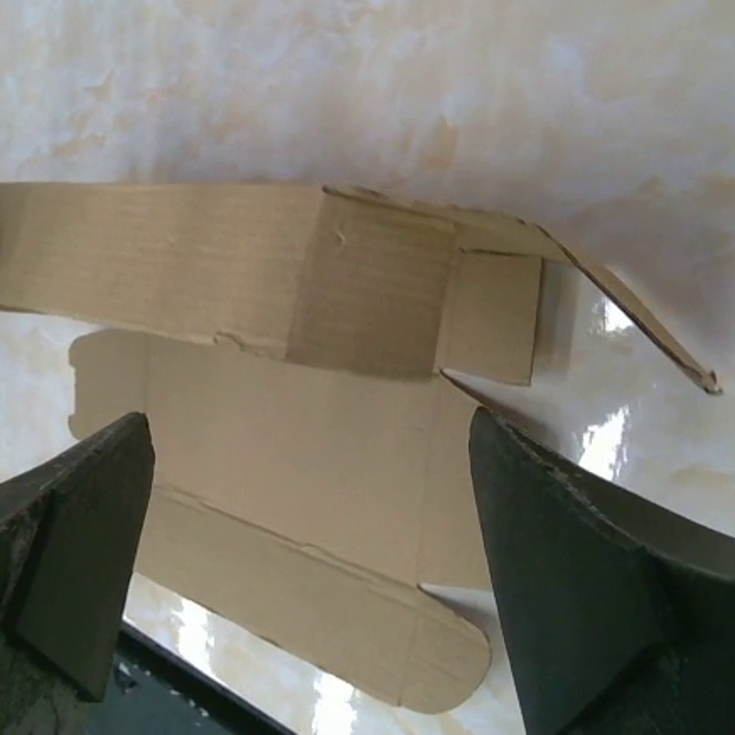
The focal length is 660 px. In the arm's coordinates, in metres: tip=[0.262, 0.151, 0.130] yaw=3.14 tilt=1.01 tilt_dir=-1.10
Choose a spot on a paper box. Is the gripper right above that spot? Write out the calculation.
Paper box: pixel (289, 317)
Spot straight below the gripper: (500, 385)
Offset right in the image ≈ -0.021 m
Offset up in the image ≈ 0.024 m
Image right, in the arm's axes = (cos(yaw), sin(yaw)) = (cos(3.14), sin(3.14)) = (-1.000, 0.002)
Image up, in the arm's axes = (-sin(yaw), cos(yaw)) = (-0.002, -1.000)
Move = offset right * image right + offset up * image up = -0.021 * (-1.000, 0.002) + 0.024 * (-0.002, -1.000) = (0.021, -0.024) m
New position = tip + move = (0.262, 0.151) + (0.021, -0.024) = (0.283, 0.127) m
Length of the move = sqrt(0.021^2 + (-0.024)^2) = 0.032 m
Lined up (within 0.02 m)? 0.032 >= 0.02, so no
